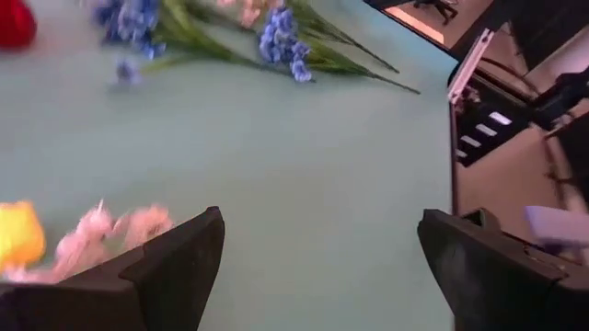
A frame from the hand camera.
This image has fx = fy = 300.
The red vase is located 0.37m from the end effector's fingertips.
